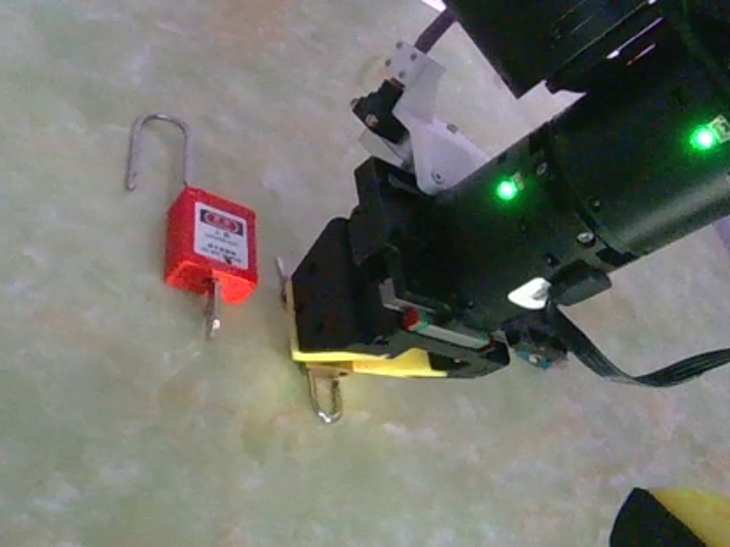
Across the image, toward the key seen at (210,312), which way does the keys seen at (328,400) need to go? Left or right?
Left.
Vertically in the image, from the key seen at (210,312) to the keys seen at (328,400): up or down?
Down.
